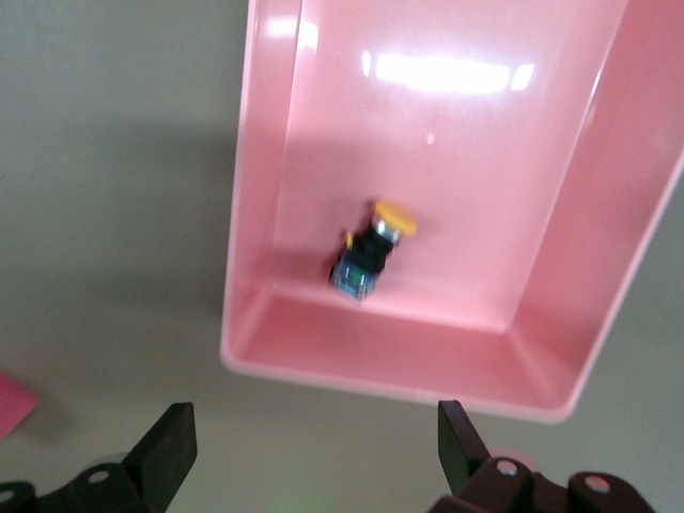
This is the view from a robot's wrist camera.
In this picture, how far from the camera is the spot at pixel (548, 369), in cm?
30.5 centimetres.

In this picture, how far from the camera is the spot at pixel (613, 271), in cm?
25.6 centimetres.

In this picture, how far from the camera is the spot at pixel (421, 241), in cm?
34.7 centimetres.

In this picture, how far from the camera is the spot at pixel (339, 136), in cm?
31.9 centimetres.

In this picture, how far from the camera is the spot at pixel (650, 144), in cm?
24.3 centimetres.

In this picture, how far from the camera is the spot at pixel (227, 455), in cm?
43.9 centimetres.

